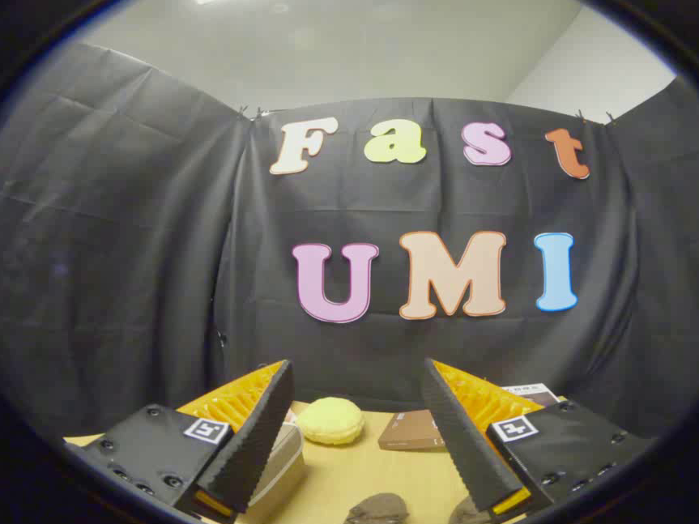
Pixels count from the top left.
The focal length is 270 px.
Estimate the distance between the camera and point x=430, y=68. In centimeters, please. Digits only. 144.1
Tell me the distance from the viewpoint to point x=250, y=95. In centimeters, please. Digits only. 143.9
Where in the image can you see the yellow round sponge? It may not be in the frame, in which case answer N/A. x=330, y=421
